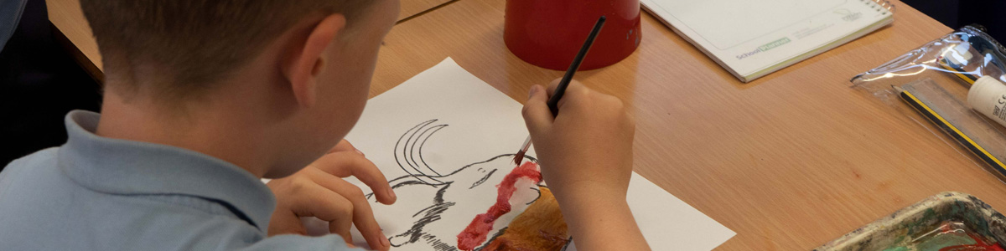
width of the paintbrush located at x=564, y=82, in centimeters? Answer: about 0.8 centimeters
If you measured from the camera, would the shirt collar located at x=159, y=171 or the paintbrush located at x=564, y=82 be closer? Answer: the shirt collar
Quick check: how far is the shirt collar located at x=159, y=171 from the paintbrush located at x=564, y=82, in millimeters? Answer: about 349 millimeters
